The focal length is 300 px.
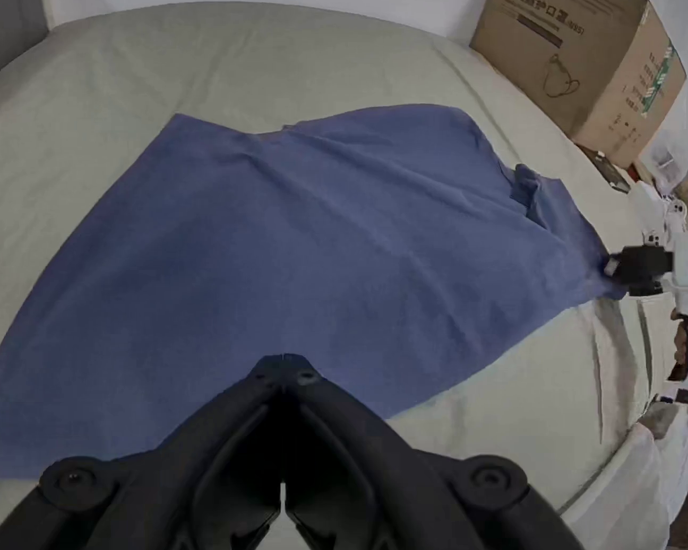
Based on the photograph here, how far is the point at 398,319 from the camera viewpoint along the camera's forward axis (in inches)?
8.81

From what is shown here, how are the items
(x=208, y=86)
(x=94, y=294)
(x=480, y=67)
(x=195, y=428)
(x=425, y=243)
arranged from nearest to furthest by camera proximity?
1. (x=195, y=428)
2. (x=94, y=294)
3. (x=425, y=243)
4. (x=208, y=86)
5. (x=480, y=67)

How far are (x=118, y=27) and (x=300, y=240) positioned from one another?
73.6 cm

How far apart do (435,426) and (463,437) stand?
2.7 centimetres

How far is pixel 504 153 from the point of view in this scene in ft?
1.38

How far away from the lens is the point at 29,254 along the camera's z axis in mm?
152

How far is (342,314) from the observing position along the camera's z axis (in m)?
0.21

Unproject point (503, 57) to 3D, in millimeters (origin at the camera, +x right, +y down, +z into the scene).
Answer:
(598, -703, 778)

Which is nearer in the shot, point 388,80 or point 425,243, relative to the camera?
point 425,243

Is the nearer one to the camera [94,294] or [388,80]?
[94,294]

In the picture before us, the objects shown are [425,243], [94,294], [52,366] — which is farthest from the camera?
[425,243]

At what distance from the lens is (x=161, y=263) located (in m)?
0.19

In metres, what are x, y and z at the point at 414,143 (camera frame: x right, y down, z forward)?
(0.090, -0.153, 0.337)

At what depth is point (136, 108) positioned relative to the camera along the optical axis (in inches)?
10.33

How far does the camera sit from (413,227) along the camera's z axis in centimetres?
26.7

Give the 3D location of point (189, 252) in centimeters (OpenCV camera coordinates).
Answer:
(-11.4, -1.5, 20.3)

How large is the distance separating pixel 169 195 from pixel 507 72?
3.604 ft

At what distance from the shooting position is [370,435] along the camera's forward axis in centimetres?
7.0

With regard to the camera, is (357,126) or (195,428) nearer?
(195,428)

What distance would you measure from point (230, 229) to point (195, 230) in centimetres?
2.8

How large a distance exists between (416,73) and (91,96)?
0.57 meters

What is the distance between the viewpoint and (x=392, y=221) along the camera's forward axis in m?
0.26

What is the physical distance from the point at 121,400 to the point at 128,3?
1055mm
